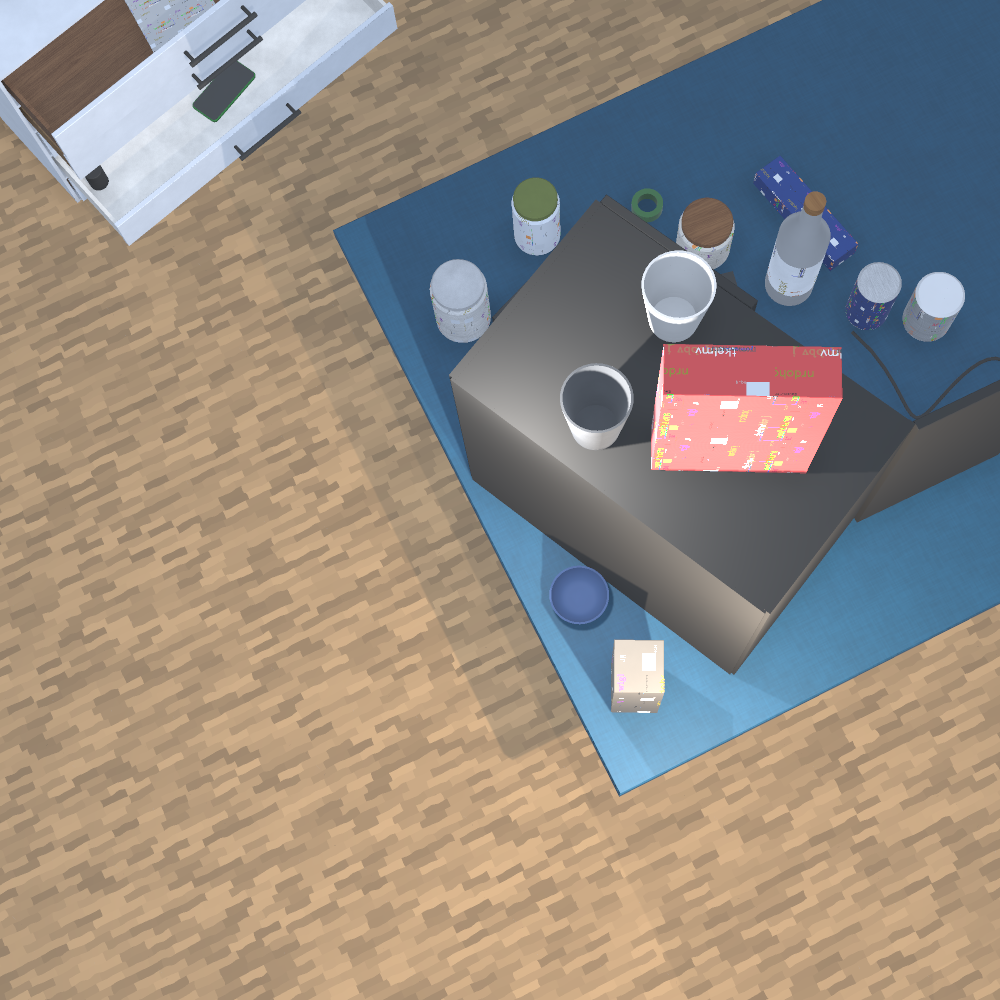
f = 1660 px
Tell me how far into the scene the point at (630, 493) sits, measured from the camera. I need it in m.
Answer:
Maybe 2.06 m.
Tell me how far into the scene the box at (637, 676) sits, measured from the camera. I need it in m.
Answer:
Maybe 2.27 m.
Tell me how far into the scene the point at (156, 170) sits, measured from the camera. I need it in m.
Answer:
Maybe 3.48 m.
